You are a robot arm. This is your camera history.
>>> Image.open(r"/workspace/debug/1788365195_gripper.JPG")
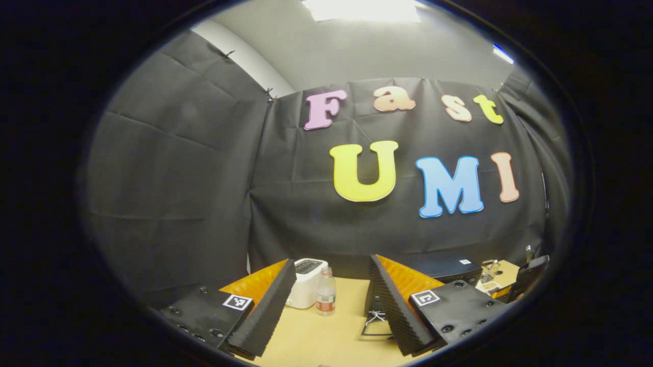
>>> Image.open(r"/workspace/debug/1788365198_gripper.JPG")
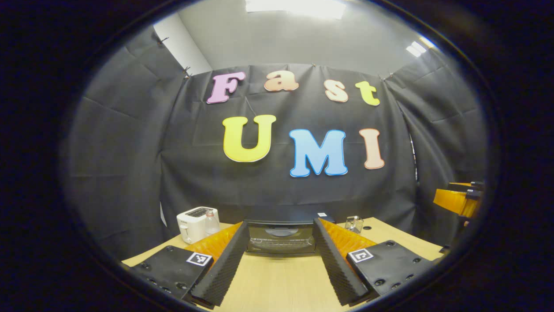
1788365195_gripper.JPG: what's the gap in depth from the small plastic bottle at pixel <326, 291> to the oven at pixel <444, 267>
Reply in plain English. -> 14.2 cm farther.
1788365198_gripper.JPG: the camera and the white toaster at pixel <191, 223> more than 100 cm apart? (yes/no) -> No.
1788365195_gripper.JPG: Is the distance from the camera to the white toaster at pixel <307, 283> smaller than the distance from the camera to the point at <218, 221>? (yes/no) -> Yes.
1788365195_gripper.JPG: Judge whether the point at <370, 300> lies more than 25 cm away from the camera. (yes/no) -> Yes.
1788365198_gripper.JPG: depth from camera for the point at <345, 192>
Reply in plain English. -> Its depth is about 77.2 cm.
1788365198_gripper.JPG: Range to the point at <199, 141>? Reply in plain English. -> I'd estimate 86.4 cm.
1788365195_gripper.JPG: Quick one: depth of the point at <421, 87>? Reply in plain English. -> The point at <421, 87> sits about 80.5 cm away.
